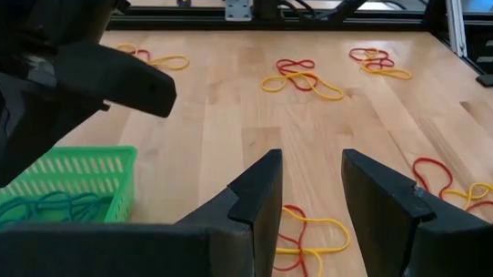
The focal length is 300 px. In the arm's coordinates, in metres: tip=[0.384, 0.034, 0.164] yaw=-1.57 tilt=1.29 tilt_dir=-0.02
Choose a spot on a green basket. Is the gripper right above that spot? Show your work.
Green basket: pixel (75, 170)
Going straight down, the gripper lands: below the picture
Error right in the picture: about -0.193 m
Error up in the picture: about 0.104 m
Picture right, in the arm's axes = (cos(yaw), sin(yaw)) = (cos(-1.57), sin(-1.57)) = (0.001, -1.000)
Picture up, in the arm's axes = (-sin(yaw), cos(yaw)) = (1.000, 0.001)
Move = error right * picture right + error up * picture up = -0.193 * (0.001, -1.000) + 0.104 * (1.000, 0.001) = (0.104, 0.193) m
New position = tip + move = (0.384, 0.034) + (0.104, 0.193) = (0.488, 0.227) m
Length of the move = sqrt(0.104^2 + 0.193^2) = 0.219 m
Lined up (within 0.02 m)? 0.219 >= 0.02, so no
